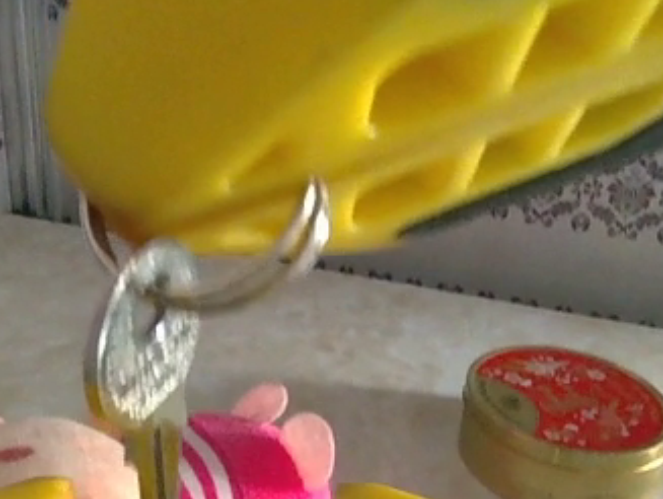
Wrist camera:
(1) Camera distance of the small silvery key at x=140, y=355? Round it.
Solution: 7cm
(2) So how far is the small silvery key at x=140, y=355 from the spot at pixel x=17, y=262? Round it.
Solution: 59cm
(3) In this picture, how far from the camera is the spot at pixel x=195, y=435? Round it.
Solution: 32cm
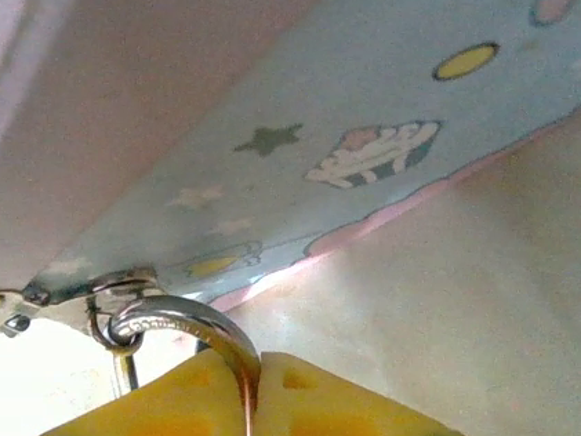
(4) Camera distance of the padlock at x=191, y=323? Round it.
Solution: 9cm
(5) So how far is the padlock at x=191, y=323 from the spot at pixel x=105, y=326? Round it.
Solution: 2cm
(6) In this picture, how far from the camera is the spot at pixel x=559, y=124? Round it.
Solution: 8cm
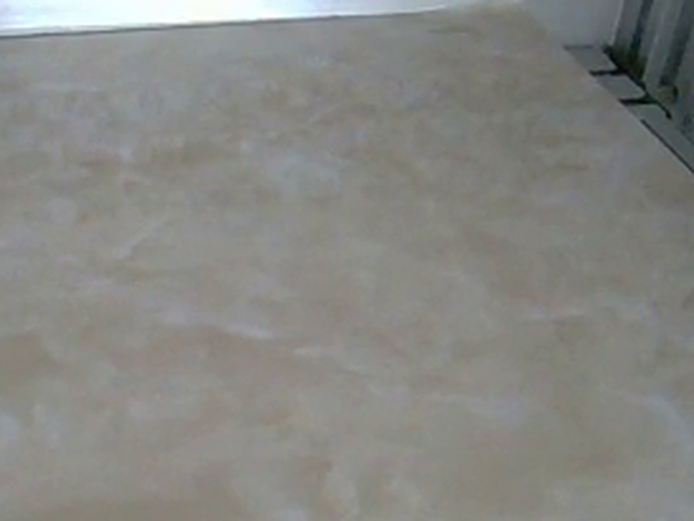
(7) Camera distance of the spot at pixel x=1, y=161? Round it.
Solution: 36cm
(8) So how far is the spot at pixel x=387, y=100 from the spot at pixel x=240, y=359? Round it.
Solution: 17cm
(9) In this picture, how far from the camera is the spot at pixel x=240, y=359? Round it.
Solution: 28cm
